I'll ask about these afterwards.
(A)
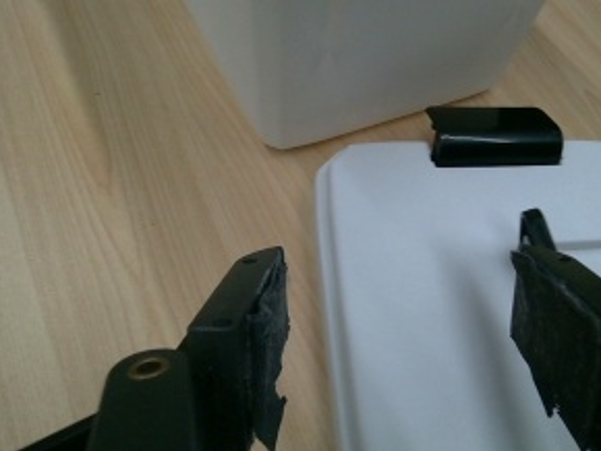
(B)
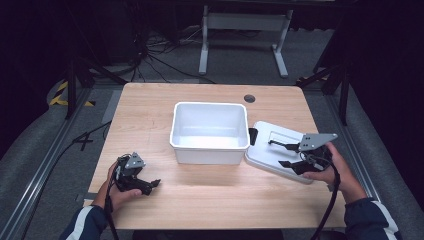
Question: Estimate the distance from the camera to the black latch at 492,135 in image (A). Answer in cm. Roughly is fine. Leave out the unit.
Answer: 22

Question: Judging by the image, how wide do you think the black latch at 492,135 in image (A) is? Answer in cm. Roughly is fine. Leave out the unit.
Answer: 3

